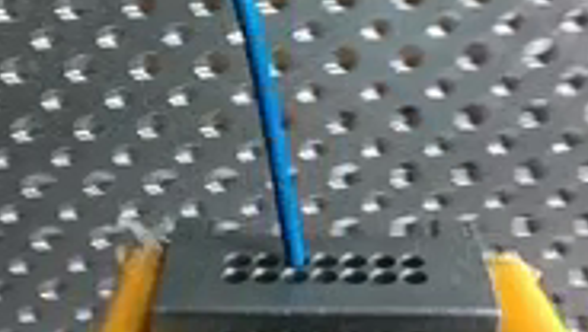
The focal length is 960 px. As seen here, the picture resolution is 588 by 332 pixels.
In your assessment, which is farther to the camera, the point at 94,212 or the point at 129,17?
the point at 94,212

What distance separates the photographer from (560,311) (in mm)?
317

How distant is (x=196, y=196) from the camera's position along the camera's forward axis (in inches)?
11.97

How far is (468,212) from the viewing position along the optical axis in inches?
11.92

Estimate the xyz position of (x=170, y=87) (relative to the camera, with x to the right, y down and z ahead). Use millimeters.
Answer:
(-37, -24, 289)

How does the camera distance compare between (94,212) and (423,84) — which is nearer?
(423,84)

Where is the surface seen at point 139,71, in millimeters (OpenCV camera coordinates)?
(-47, -28, 290)

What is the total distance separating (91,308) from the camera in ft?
1.07

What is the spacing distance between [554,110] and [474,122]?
24 mm

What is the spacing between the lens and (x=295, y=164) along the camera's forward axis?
29.8 centimetres

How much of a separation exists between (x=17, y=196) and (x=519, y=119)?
0.16 meters

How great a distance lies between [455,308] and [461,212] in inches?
7.10

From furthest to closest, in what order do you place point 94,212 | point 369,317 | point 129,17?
point 94,212 → point 129,17 → point 369,317

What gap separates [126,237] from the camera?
0.31 meters

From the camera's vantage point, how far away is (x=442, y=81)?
288mm

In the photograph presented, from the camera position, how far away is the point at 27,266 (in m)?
0.32

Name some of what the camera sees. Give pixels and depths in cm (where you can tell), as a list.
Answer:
- unsupported blue cable [250, 30]
- connector [324, 301]: 12.6 cm

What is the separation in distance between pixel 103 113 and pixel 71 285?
0.06 m
